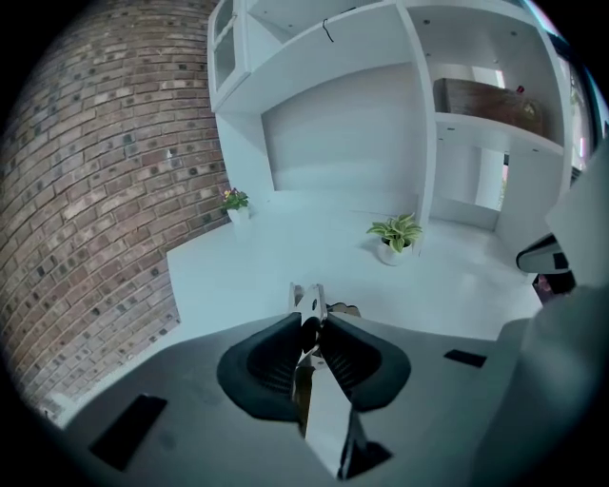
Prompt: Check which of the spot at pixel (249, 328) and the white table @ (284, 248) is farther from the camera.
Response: The white table @ (284, 248)

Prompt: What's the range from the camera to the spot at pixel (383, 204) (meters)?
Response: About 0.45 m

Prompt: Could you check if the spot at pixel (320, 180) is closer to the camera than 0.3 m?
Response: No

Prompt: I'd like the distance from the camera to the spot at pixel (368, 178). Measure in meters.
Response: About 0.52 m

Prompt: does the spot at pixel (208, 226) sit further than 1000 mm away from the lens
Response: No

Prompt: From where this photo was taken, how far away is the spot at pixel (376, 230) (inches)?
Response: About 9 in

